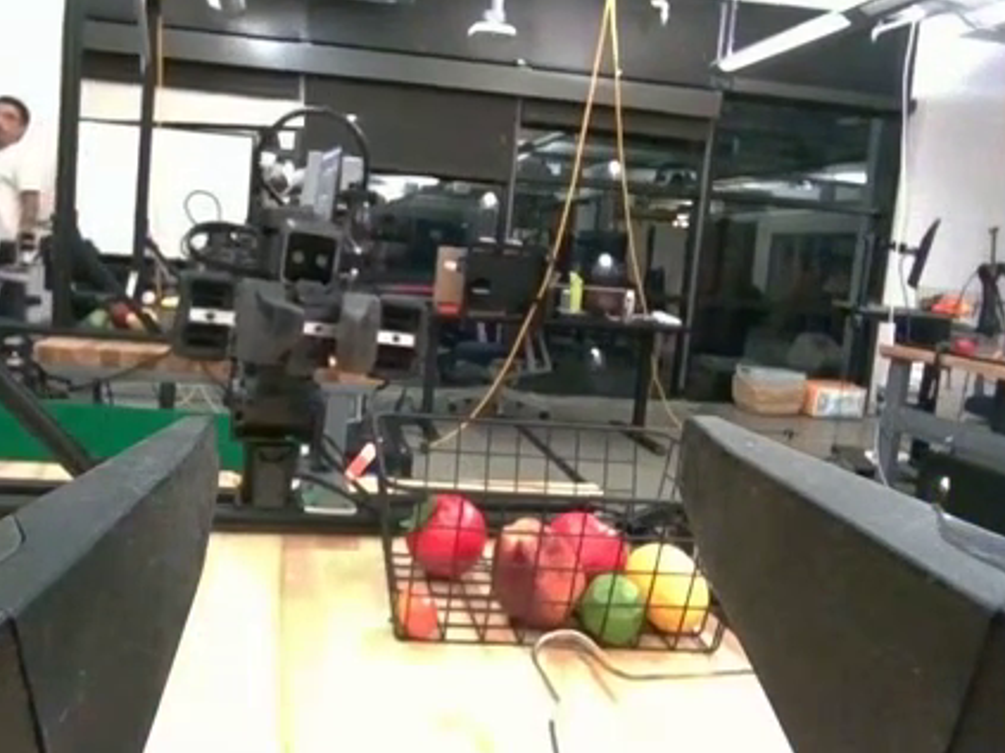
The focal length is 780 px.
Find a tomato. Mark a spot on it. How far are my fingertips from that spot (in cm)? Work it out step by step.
Where the fingertips would meet: pixel (470, 456), depth ≈ 10.9 cm
Tomato: pixel (450, 533), depth ≈ 64.2 cm
Ahead = object depth - fingertip depth = 64.2 - 10.9 = 53.3 cm
Right of the fingertips ≈ 3.5 cm
Down from the fingertips ≈ 15.5 cm
Total distance = sqrt(ahead^2 + right^2 + down^2) = sqrt(53.3^2 + 3.5^2 + 15.5^2) = 55.6 cm
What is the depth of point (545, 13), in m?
4.77
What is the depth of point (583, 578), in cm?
58.1
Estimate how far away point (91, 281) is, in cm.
208.5
